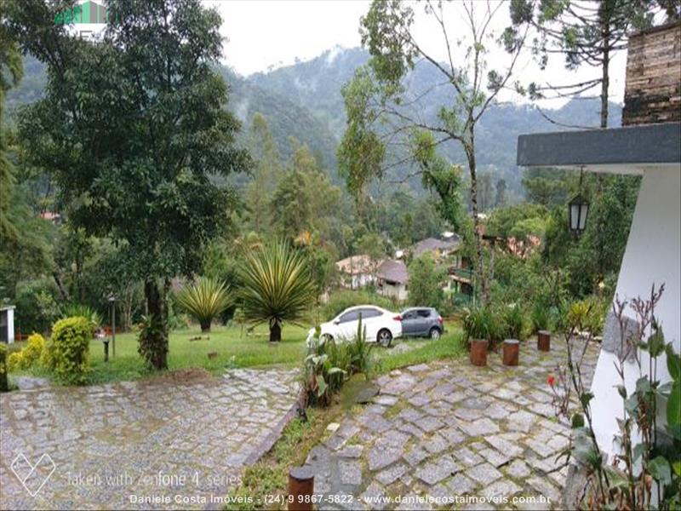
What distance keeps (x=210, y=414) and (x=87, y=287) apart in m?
14.5

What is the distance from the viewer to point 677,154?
80.4 inches

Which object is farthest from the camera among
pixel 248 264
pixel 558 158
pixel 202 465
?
pixel 248 264

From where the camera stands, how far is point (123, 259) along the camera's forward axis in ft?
18.2

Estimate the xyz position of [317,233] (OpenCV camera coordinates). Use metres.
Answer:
(-1.09, -1.05, 22.55)

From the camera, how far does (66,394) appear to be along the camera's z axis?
523 cm

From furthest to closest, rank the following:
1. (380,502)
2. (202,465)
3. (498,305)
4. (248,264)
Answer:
(248,264) > (498,305) > (202,465) > (380,502)

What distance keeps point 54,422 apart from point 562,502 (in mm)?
4385

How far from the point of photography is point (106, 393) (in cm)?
532

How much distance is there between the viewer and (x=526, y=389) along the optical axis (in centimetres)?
481

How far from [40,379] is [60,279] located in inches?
501

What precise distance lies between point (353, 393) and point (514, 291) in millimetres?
5874

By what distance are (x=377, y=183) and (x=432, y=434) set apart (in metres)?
4.58

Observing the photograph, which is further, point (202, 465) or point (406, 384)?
point (406, 384)

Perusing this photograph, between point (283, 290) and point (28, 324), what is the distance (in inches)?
521

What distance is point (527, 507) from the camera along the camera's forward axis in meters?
2.99

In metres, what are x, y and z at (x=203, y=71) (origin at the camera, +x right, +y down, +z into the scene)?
(-1.73, -2.32, 5.93)

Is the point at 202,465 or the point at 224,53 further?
the point at 224,53

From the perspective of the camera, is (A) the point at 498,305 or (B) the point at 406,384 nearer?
(B) the point at 406,384

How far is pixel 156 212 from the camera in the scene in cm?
568

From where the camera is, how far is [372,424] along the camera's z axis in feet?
13.6

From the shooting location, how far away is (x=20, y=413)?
15.3 ft

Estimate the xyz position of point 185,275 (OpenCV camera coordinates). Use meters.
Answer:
(-2.03, 0.26, 6.12)
